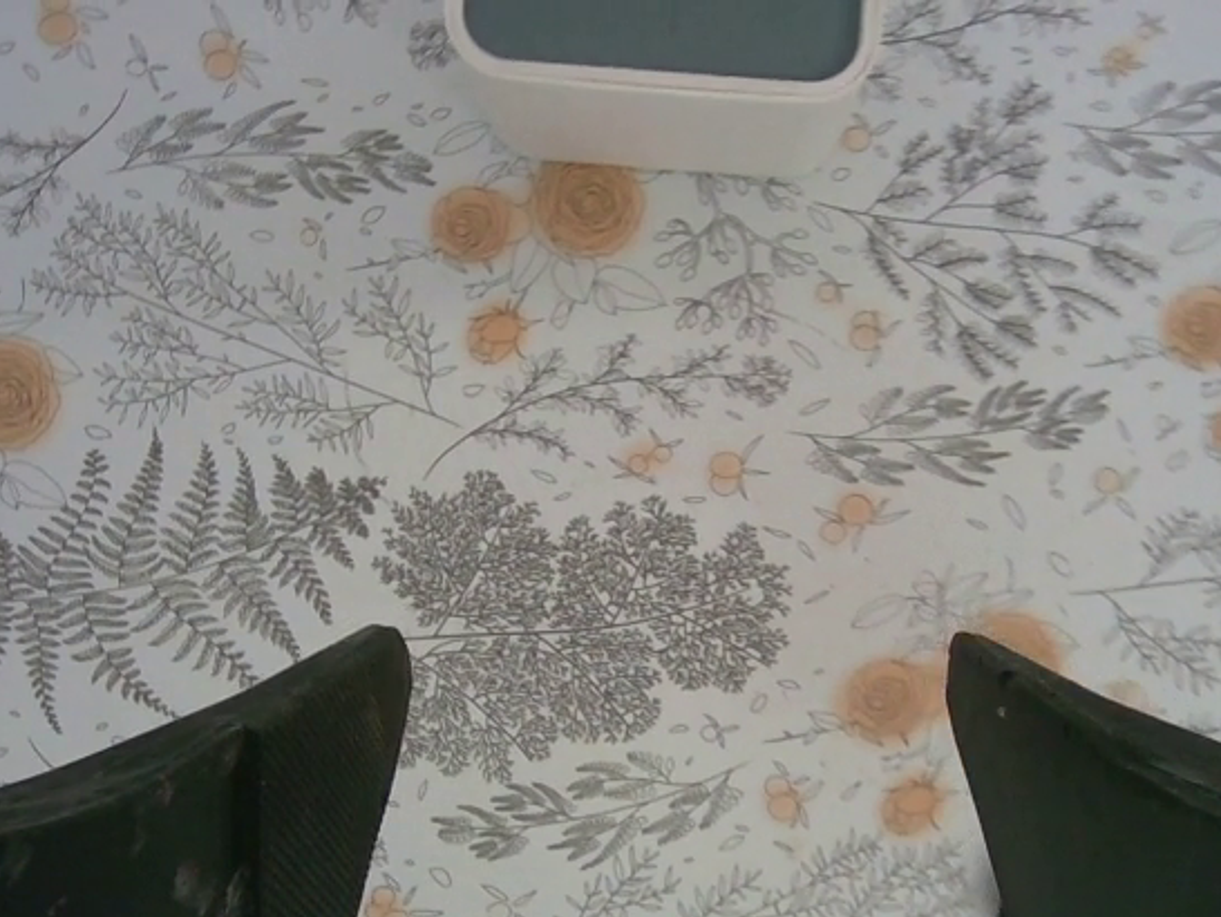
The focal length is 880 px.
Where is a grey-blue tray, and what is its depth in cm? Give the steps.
Position in the image: (665, 59)
Endpoints: (475, 88), (859, 88)
Apparent size = 859 − 475 = 384 px
Real size ≈ 11.2 cm
Distance from the camera = focal length × real size / apparent size = 880 × 11.2 / 384 = 25.7 cm
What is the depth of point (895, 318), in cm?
30.7
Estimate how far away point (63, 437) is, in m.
0.308
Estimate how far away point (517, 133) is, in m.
0.283
